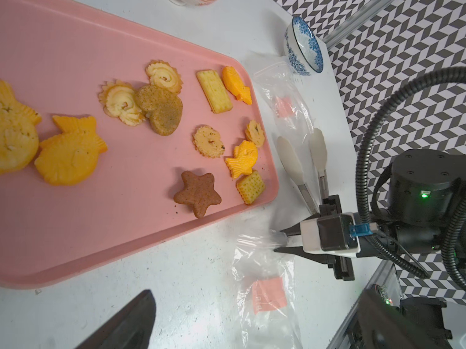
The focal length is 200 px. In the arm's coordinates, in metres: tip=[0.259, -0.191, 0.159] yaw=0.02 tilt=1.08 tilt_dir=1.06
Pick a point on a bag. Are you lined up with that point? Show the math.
Bag: at (268, 268)
Going straight down, the gripper lands at: (143, 282)
Offset right in the image ≈ 0.176 m
Offset up in the image ≈ 0.012 m
Image right, in the arm's axes = (cos(yaw), sin(yaw)) = (cos(0.02), sin(0.02)) = (1.000, 0.020)
Image up, in the arm's axes = (-sin(yaw), cos(yaw)) = (-0.020, 1.000)
Move = offset right * image right + offset up * image up = 0.176 * (1.000, 0.020) + 0.012 * (-0.020, 1.000) = (0.176, 0.016) m
New position = tip + move = (0.259, -0.191) + (0.176, 0.016) = (0.435, -0.175) m
Length of the move = sqrt(0.176^2 + 0.016^2) = 0.177 m
Lined up (within 0.02 m)? 0.177 >= 0.02, so no
